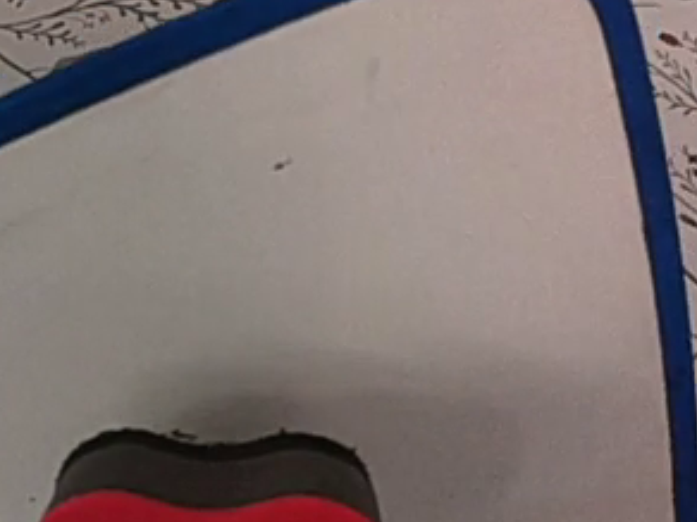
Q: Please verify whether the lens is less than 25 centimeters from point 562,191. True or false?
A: true
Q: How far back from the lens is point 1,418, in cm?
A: The depth of point 1,418 is 10 centimeters.
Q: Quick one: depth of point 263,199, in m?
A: Seen from the camera, point 263,199 lies at a depth of 0.10 meters.
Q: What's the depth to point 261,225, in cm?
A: Relative to the camera, point 261,225 sits at a depth of 10 centimeters.
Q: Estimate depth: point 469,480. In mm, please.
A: The distance between the lens and point 469,480 is 123 millimeters.
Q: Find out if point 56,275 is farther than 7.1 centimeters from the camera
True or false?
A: true
